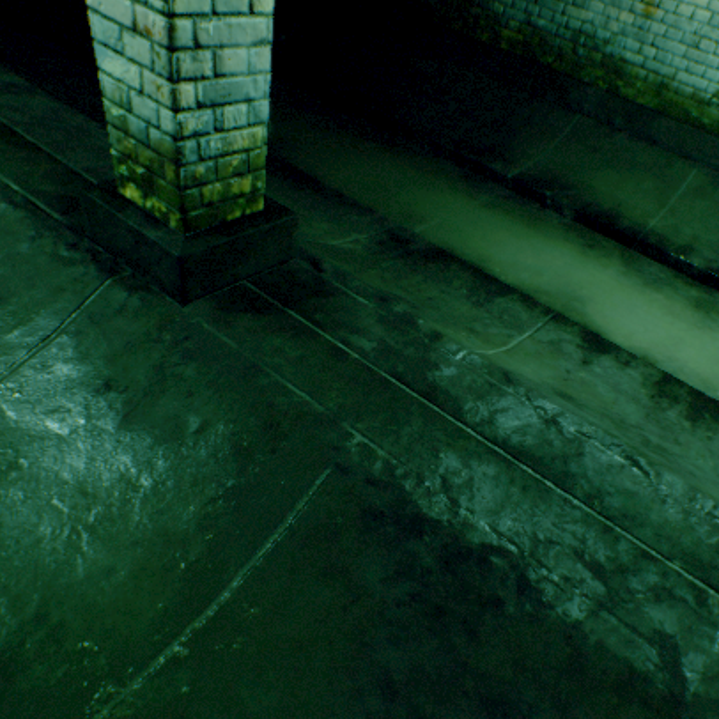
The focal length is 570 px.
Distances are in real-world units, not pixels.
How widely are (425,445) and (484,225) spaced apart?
296cm

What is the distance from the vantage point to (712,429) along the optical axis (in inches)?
109

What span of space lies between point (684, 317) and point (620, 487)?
8.29 ft

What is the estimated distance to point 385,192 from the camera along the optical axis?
465cm

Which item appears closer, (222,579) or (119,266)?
(222,579)

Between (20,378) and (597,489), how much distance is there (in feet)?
7.14

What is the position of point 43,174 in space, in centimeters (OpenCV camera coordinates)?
(-151, -88, 299)

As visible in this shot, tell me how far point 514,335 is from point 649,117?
3638 millimetres

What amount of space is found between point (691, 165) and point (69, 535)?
5.68m

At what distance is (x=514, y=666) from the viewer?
1.51 metres

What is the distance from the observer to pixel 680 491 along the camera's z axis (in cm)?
196

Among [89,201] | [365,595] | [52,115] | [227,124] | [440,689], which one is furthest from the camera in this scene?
[52,115]

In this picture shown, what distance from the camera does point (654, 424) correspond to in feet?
8.79

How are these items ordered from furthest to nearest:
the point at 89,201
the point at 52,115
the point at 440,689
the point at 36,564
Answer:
1. the point at 52,115
2. the point at 89,201
3. the point at 36,564
4. the point at 440,689

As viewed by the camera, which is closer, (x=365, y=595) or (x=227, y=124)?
(x=365, y=595)

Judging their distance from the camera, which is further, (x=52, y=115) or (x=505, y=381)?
(x=52, y=115)

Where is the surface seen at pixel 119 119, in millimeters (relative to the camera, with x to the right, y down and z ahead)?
(-872, -878, 2267)

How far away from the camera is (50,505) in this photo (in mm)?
1946

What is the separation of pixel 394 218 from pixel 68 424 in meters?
2.86

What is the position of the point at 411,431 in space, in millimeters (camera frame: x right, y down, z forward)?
(196, 263, 2012)

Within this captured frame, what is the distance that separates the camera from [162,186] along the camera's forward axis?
2.28 meters

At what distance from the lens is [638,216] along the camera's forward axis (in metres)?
4.79

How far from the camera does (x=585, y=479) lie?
1.95m
